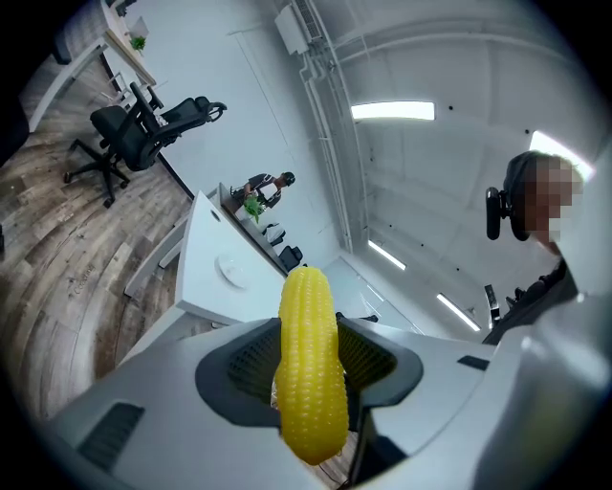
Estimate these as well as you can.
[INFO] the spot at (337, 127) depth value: 8.9ft.
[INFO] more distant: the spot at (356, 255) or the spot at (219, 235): The spot at (356, 255).
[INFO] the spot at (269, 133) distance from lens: 7.8ft.
